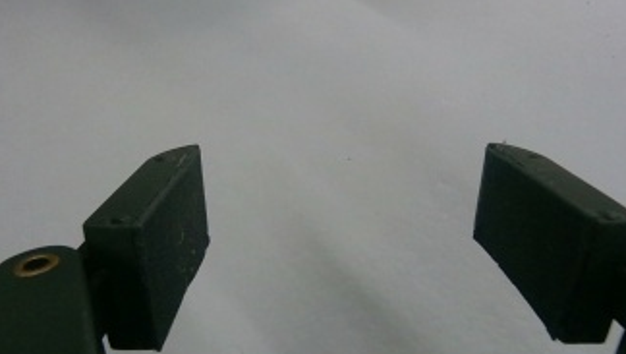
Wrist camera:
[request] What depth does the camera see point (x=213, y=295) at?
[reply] Approximately 0.147 metres.
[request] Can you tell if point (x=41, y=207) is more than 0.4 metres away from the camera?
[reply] Nope.
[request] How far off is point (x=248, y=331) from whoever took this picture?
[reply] Approximately 0.141 metres.
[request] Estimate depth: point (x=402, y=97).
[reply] Approximately 0.202 metres.
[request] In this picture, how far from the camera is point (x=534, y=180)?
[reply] Approximately 0.085 metres.
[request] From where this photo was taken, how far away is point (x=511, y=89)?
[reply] Approximately 0.207 metres.
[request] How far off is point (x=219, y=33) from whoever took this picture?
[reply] Approximately 0.223 metres.
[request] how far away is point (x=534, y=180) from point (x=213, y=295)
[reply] Approximately 0.109 metres.
